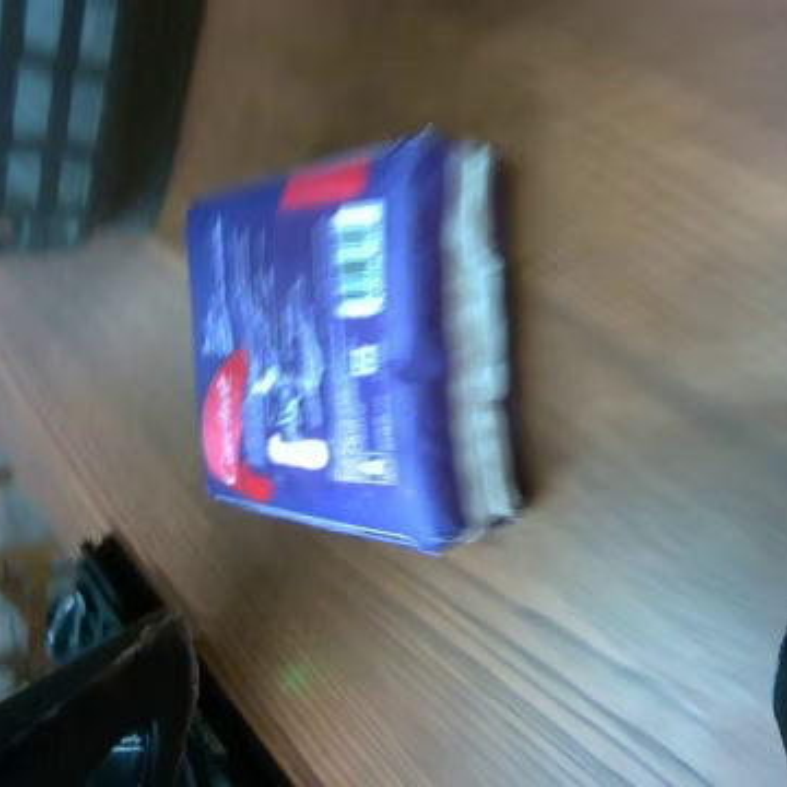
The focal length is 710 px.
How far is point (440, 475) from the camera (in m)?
0.22
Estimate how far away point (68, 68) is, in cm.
30.2
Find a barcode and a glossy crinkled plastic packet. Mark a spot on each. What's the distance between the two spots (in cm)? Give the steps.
Barcode: at (359, 219), depth: about 21.4 cm
Glossy crinkled plastic packet: at (348, 291), depth: about 22.1 cm
Gap in the image plane: about 2.1 cm
Depth gap = 22.1 - 21.4 = 0.7 cm
Distance = sqrt(gap in the image plane^2 + depth gap^2) = sqrt(2.1^2 + 0.7^2) = 2.2 cm
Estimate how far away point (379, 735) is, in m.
0.32
